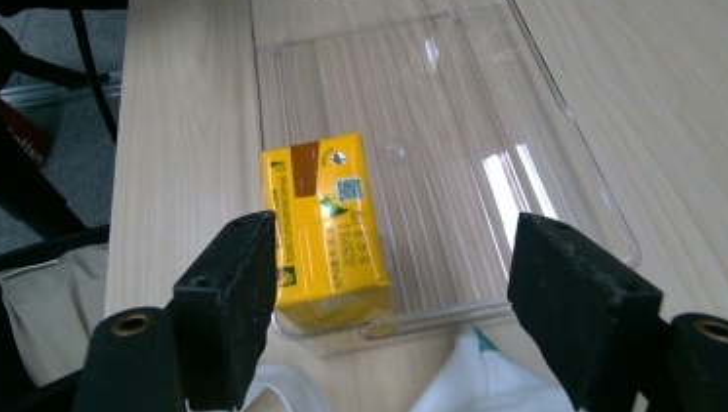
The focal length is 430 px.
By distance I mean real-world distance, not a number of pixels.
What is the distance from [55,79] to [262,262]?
1387mm

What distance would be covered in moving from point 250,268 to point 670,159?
1.004 ft

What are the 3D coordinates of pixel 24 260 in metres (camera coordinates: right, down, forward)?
(-0.399, 0.064, 0.484)

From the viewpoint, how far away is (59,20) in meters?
1.332

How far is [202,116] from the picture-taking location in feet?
1.070

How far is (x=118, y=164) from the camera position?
310mm

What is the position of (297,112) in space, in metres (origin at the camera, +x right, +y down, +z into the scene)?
(-0.050, -0.071, 0.321)

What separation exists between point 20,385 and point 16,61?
10.32 inches

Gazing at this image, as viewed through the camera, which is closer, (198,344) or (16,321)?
(198,344)

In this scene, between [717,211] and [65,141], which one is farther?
[65,141]

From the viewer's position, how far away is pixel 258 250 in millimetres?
84

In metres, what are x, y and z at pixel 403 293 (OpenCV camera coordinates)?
(0.023, 0.052, 0.254)

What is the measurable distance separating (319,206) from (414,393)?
0.133m

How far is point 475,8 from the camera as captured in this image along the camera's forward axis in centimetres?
35.7

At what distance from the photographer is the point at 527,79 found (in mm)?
319

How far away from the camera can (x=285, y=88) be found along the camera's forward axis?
1.091ft

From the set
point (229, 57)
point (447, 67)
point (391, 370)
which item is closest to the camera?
point (391, 370)

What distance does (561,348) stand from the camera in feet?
0.261

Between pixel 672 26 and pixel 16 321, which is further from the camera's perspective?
pixel 16 321

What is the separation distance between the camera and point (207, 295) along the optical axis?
6.6cm

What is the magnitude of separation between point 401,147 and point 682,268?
185 mm

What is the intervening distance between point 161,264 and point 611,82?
0.342 metres

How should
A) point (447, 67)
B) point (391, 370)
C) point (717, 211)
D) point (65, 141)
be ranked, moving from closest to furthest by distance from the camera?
1. point (391, 370)
2. point (717, 211)
3. point (447, 67)
4. point (65, 141)
